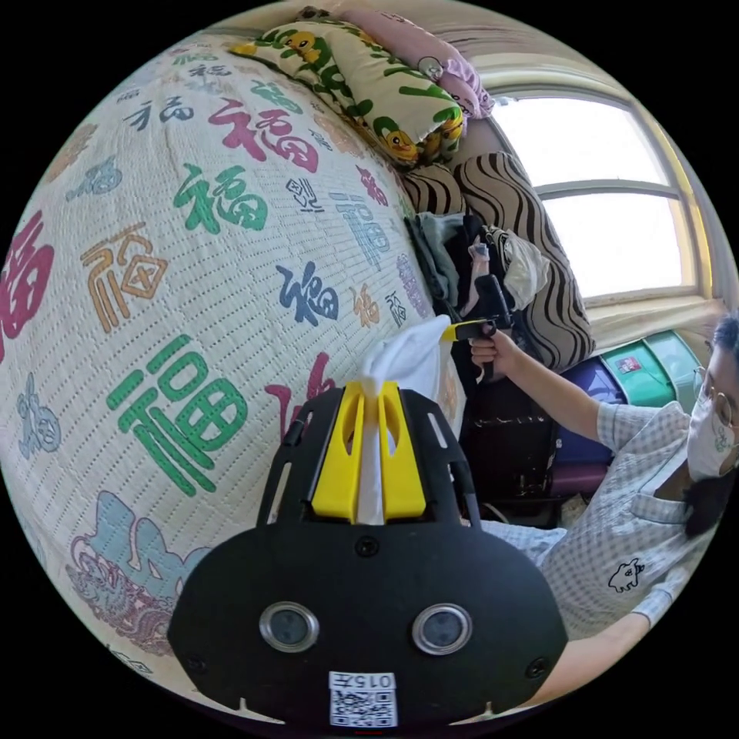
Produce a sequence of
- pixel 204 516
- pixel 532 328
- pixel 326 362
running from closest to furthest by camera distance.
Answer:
pixel 204 516 < pixel 326 362 < pixel 532 328

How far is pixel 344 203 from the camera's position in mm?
357

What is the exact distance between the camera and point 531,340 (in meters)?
0.982

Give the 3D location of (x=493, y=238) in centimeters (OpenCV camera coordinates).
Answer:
(45.5, -52.4, 63.8)

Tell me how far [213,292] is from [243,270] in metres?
0.044

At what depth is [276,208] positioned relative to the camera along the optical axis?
0.226 meters

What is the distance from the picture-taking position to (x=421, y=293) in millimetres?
604

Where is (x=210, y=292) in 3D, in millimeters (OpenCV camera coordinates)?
(-155, -81, 163)

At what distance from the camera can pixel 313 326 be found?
264 millimetres

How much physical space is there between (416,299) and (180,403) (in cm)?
55.8

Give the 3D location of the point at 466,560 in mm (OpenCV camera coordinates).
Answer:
(25, 48, 41)

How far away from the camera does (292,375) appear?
0.763ft

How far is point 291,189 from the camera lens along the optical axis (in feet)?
0.808

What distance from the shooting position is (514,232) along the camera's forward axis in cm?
72.9

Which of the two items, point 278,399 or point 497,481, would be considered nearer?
point 278,399

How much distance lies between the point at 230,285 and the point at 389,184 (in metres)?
0.806

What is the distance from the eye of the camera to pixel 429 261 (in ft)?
2.134

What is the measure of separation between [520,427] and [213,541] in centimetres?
112.8

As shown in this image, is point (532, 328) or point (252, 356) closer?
point (252, 356)

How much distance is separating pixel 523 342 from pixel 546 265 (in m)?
0.474

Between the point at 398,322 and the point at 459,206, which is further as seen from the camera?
the point at 459,206

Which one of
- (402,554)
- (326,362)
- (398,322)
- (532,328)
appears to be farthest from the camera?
(532,328)

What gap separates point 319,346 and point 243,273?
0.412 ft
